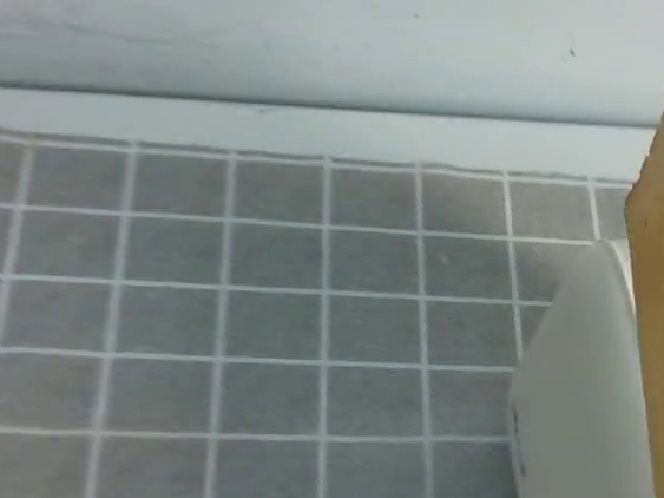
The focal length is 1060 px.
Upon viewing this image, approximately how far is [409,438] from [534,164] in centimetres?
18.7

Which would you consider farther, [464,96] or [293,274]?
[464,96]

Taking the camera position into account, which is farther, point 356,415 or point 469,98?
point 469,98

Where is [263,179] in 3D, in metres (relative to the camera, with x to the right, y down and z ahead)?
(-0.034, -0.035, 0.552)

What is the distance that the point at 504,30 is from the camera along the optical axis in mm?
582

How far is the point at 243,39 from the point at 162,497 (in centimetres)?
25.9

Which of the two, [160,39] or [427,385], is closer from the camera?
[427,385]

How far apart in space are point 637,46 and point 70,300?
1.087 ft

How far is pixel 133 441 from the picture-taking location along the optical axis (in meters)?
0.468

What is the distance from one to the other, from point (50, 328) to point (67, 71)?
17.8 centimetres

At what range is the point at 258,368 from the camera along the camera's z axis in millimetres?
493

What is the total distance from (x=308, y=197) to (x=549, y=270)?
130 mm

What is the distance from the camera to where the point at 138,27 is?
591mm

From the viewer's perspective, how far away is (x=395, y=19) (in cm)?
58.0

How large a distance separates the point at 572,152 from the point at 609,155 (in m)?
0.023

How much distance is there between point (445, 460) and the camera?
0.479 m

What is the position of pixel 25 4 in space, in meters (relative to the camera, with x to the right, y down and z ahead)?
(-0.154, -0.125, 0.579)

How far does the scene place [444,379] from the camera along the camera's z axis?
1.647 ft

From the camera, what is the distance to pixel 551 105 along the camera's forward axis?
24.71 inches

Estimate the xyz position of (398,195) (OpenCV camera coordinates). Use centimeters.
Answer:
(3.4, -2.8, 55.9)

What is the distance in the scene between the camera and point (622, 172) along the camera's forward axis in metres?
0.593
